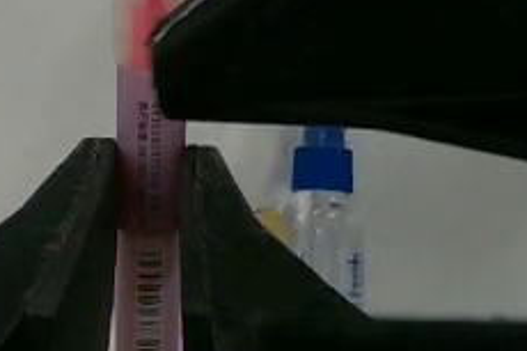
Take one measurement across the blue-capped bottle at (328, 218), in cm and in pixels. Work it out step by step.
True span ≈ 2.4 cm
Endpoints: (289, 224), (354, 215)
Apparent span = √((354 - 289)² + (224 - 215)²) = 66 px
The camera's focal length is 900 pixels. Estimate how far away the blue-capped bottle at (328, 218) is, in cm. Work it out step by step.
Distance = focal length × true span / apparent span = 900 × 2.4 / 66 = 32.7 cm
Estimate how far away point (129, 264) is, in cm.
14.4
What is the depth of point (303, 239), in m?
0.316
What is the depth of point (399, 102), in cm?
10.8
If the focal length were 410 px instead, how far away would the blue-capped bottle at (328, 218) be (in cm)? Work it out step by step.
Distance = focal length × true span / apparent span = 410 × 2.4 / 66 = 14.9 cm
